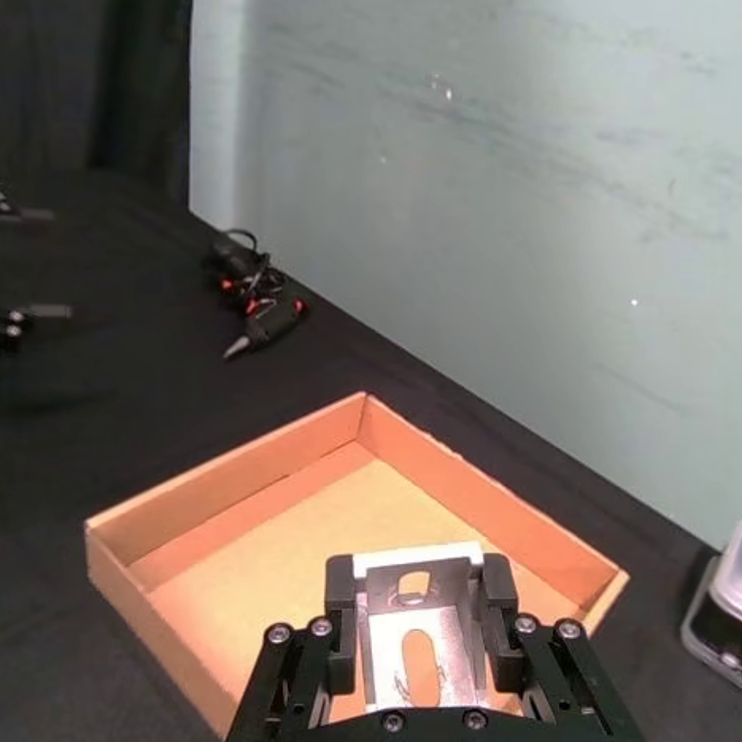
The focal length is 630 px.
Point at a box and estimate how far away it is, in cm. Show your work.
Location: (210, 558)
Edges: (120, 612), (518, 499)
Span in pixels = √((518 − 120)² + (612 − 499)²) = 414 px
Actual span ≈ 22.7 cm
Distance = focal length × actual span ÷ span in pixels = 630 × 22.7 ÷ 414 = 34.5 cm
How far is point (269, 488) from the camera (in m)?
0.392
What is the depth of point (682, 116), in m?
0.618
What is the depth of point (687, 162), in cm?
62.7
